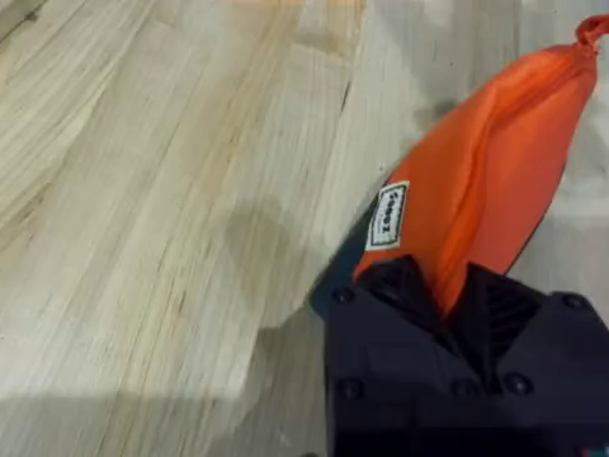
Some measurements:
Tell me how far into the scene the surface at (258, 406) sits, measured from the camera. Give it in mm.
218mm
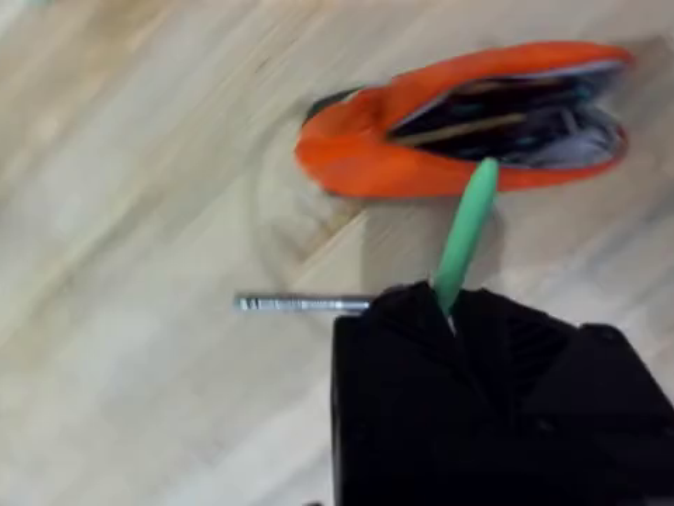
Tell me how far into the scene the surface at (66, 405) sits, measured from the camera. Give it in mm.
492mm
